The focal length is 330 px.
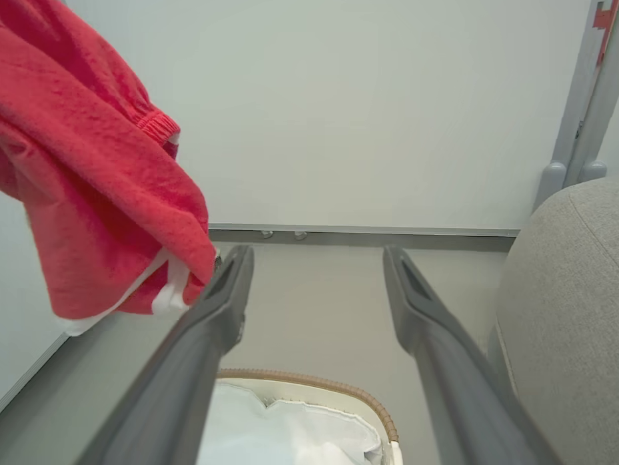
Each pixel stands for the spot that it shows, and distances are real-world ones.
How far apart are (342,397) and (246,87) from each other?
57.8cm

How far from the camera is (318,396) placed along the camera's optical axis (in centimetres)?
41.6

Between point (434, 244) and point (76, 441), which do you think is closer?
point (76, 441)

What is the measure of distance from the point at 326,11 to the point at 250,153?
0.317 meters

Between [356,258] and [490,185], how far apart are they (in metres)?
0.326

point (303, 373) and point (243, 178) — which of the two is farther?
point (243, 178)

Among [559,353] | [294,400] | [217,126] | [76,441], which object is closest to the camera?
[559,353]

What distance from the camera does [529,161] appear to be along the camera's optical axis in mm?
604

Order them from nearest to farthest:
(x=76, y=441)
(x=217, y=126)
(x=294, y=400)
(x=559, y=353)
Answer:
1. (x=559, y=353)
2. (x=294, y=400)
3. (x=76, y=441)
4. (x=217, y=126)

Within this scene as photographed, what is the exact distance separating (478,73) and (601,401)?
51.0cm

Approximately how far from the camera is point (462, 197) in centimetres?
67.6

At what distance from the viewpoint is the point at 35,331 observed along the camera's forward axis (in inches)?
22.09

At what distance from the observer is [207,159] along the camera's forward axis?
0.765m

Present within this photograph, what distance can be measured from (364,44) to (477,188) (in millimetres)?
352

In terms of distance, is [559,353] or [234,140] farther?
[234,140]

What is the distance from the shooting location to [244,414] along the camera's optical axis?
432 mm

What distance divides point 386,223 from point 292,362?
36.6cm

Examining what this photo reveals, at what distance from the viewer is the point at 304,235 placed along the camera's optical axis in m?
0.874

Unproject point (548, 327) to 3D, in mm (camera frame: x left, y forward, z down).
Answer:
(-238, 323, 95)

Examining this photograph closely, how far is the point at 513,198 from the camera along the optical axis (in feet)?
2.131

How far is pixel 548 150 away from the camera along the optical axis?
0.587 meters

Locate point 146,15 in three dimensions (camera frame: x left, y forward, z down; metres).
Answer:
(0.310, 0.602, -0.415)

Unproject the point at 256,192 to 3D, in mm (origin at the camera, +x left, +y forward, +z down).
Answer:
(128, 790, -97)
